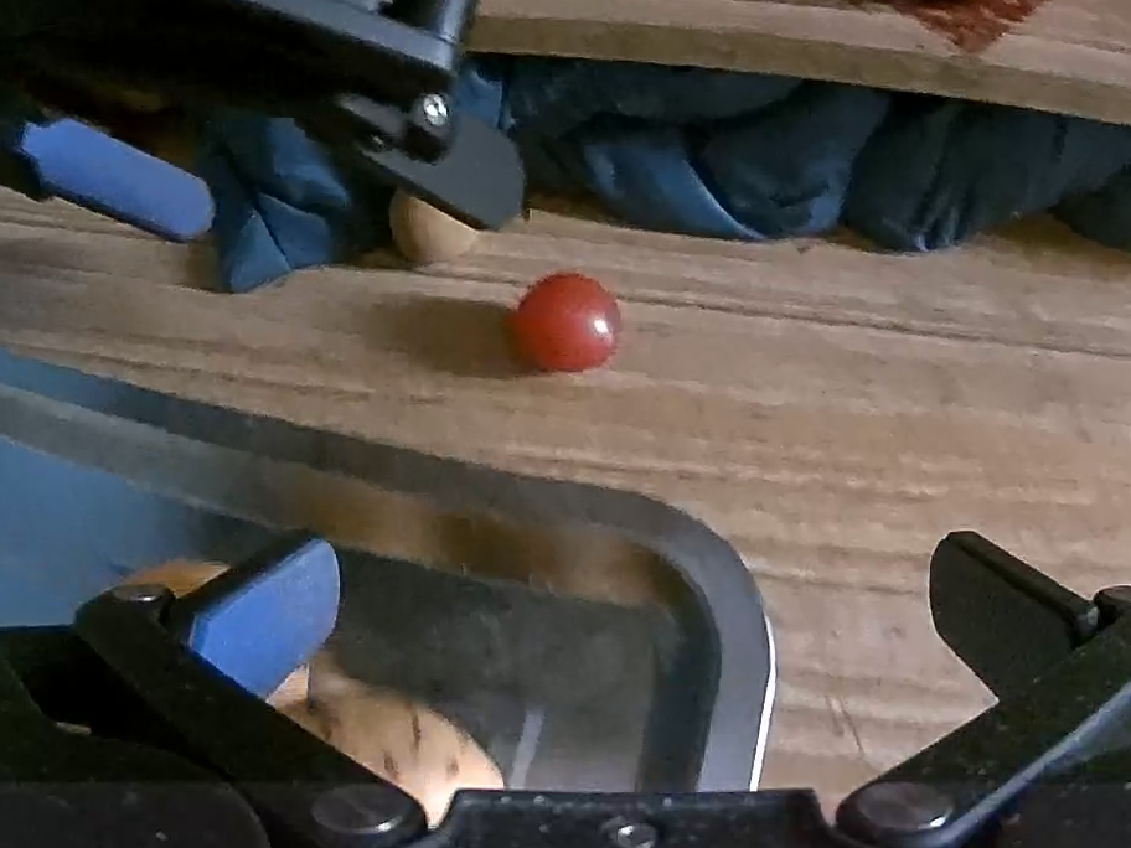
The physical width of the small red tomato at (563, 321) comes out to 2.5 cm.
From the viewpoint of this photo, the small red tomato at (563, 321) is 21.1 cm away.
